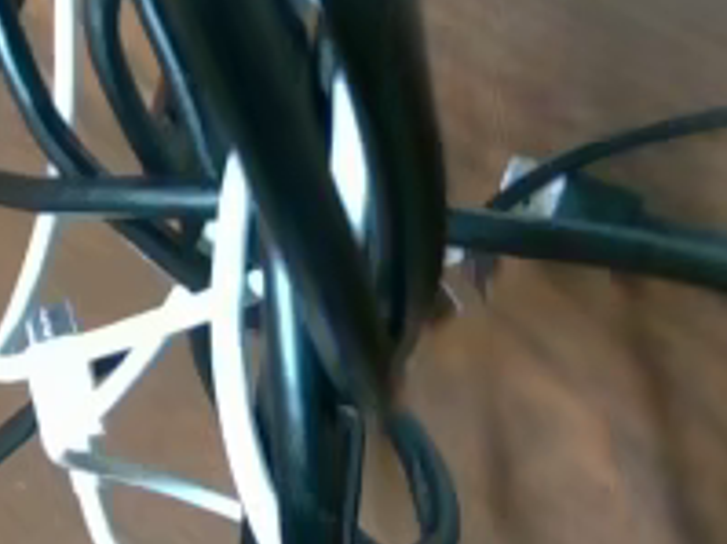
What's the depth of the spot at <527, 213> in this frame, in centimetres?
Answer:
27.7 cm
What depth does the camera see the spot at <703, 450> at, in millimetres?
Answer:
256 mm
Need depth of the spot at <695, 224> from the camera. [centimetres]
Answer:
28.5 cm
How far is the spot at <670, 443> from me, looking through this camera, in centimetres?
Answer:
25.8 cm
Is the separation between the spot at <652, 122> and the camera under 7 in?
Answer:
Nope
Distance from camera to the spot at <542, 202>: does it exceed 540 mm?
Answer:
Nope
